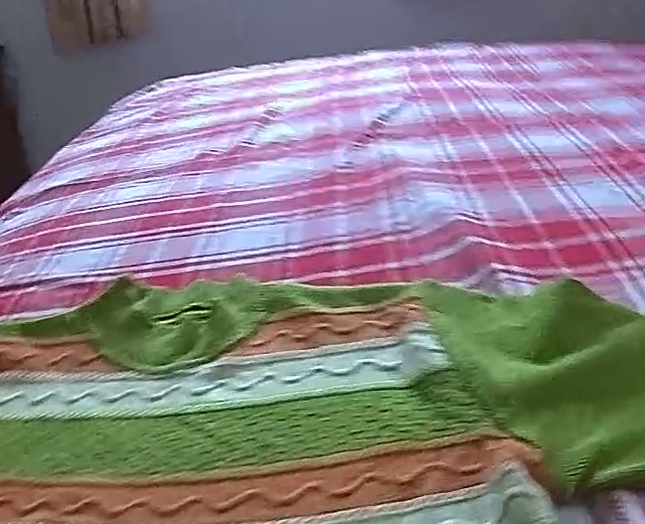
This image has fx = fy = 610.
> Find which of pixel (296, 436) and pixel (300, 502) lies farther from the camera.
pixel (296, 436)
> Is the gap between the camera and pixel (594, 347) smaller than 13 centimeters? (Y/N)
N
> Nearer to camera: pixel (460, 284), or pixel (196, 183)?
pixel (460, 284)
> dist pixel (300, 502) to pixel (296, 436)?
4.5 centimeters
> Measure how far pixel (196, 183) and pixel (89, 479) are from each other.
42.5 centimeters
